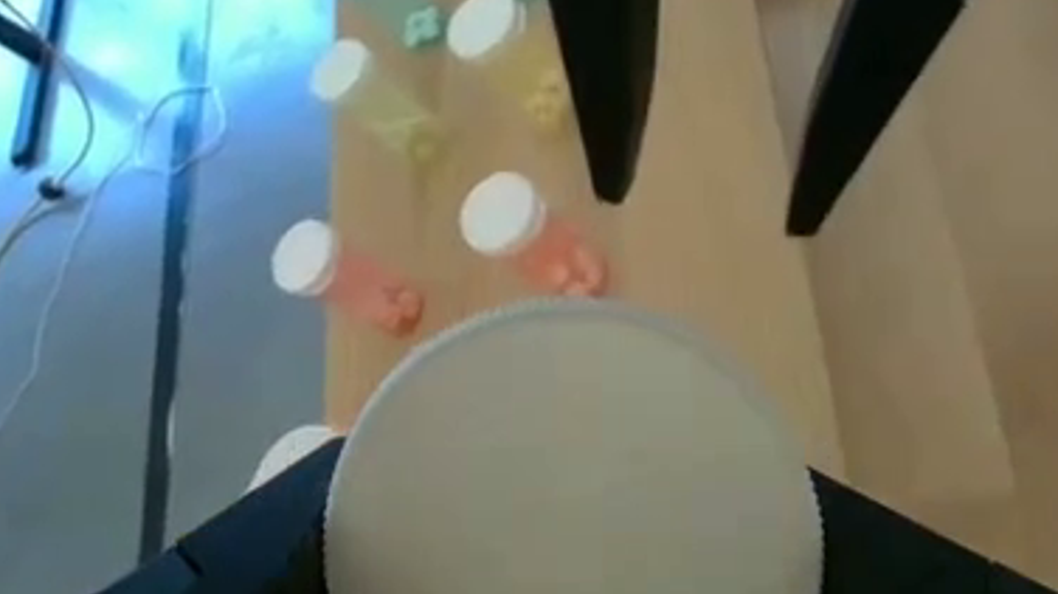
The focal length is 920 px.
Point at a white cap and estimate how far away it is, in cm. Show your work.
Pixel: (502, 209)
Edges: (471, 246), (532, 184)
Apparent size = √((532 − 471)² + (246 − 184)²) = 87 px
Physical size ≈ 2.7 cm
Distance from the camera = focal length × physical size ÷ apparent size = 920 × 2.7 ÷ 87 = 28.6 cm
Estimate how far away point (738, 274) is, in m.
0.30
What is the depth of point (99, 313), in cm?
209.1
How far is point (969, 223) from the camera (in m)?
0.41
